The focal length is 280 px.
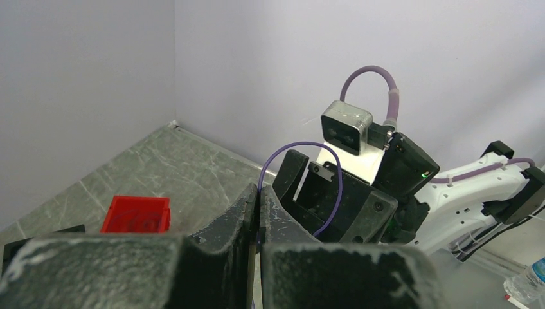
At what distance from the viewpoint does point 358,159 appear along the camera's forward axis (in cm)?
25.8

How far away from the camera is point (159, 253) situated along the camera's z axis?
33 millimetres

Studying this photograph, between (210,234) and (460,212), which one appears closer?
(210,234)

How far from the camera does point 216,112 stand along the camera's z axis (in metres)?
0.91

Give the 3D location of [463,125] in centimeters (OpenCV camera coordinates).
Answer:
(44.5, -7.2, 63.9)

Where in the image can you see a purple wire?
(340, 187)

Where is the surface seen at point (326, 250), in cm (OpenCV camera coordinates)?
(0.7, 1.1, 3.4)

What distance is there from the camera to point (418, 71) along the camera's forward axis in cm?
61.7

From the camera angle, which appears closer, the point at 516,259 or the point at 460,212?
the point at 460,212

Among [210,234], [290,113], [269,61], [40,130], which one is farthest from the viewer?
[290,113]

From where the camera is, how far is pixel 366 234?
8.82 inches

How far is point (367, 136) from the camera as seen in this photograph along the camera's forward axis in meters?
0.25

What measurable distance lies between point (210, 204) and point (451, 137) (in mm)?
630

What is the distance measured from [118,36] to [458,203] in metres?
0.77

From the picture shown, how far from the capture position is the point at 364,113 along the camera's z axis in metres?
0.24

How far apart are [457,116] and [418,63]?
15.7 cm

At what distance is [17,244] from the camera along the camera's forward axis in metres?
0.50

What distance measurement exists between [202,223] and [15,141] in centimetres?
41.7
